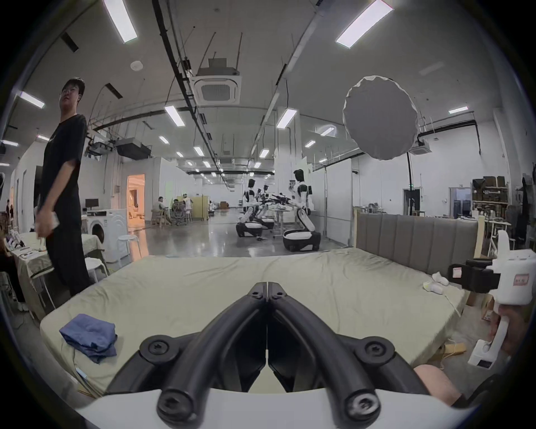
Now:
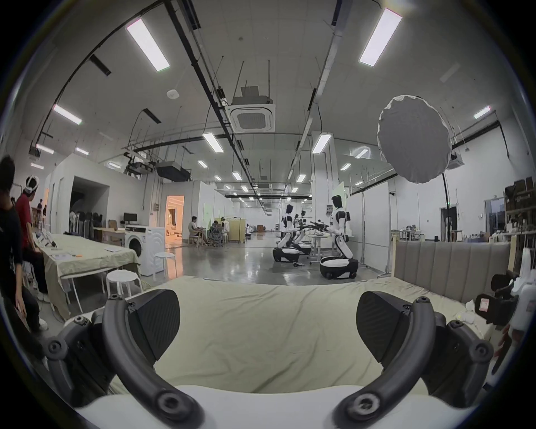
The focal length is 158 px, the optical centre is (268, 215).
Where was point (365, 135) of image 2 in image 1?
[332, 114]
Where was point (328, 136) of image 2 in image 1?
[294, 112]
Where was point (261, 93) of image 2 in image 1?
[229, 65]
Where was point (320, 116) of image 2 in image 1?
[288, 91]
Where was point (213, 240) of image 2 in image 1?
[176, 219]
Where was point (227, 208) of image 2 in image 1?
[189, 185]
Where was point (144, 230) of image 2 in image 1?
[105, 213]
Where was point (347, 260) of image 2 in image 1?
[309, 232]
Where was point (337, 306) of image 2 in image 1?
[300, 274]
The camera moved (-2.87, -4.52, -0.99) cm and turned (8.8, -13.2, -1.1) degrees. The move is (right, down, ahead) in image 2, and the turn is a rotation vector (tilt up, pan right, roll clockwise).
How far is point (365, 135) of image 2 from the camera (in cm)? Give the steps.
Same point in image 1: (332, 114)
Lens distortion: too large to triangulate
Depth ≈ 599.7 cm
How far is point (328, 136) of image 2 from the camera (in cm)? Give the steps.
Same point in image 1: (294, 112)
Lens distortion: too large to triangulate
Depth ≈ 395.3 cm
